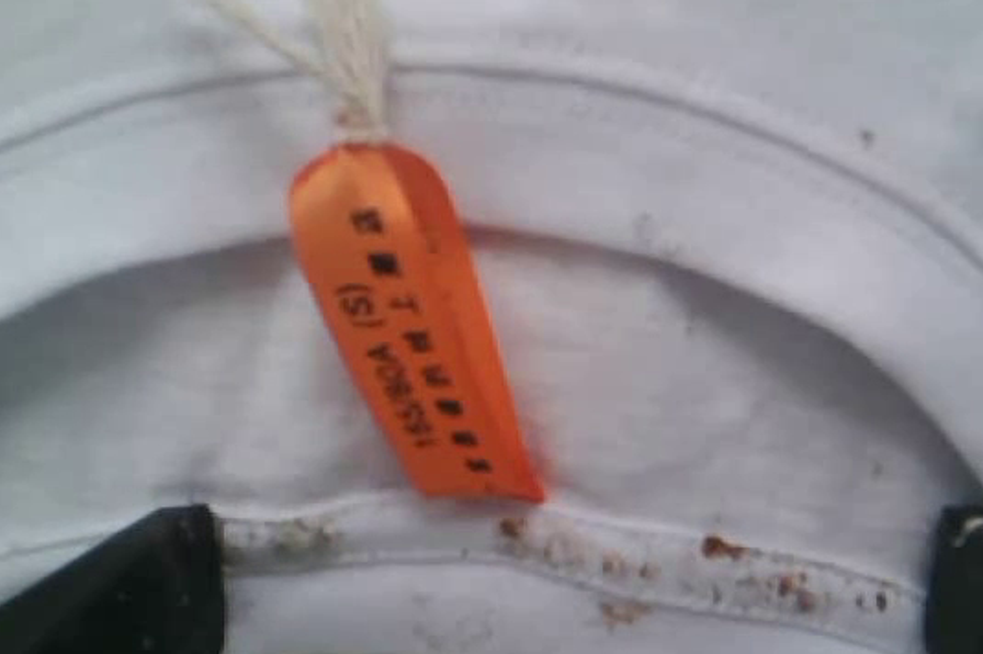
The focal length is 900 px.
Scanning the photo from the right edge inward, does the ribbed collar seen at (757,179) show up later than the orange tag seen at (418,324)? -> no
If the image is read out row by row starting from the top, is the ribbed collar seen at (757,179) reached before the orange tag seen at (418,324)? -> yes
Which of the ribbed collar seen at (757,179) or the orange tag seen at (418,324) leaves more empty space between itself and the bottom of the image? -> the ribbed collar
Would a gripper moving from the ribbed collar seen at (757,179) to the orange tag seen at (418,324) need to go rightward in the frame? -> no
